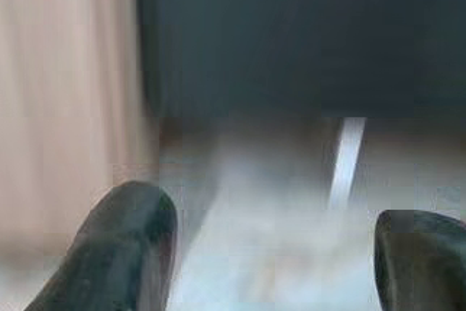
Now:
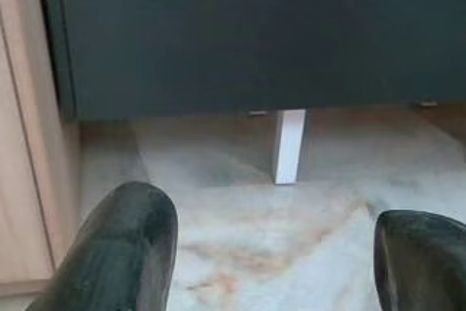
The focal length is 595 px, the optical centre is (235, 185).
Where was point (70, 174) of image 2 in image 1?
[147, 161]
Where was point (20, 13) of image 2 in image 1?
[117, 25]
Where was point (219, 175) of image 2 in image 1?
[281, 177]
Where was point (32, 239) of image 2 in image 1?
hidden
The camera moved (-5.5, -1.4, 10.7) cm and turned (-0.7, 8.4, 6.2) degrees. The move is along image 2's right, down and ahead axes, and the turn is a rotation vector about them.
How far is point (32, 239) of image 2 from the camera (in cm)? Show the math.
Match in image 1: hidden, so can't triangulate
Depth by eye ~ 70.5 cm
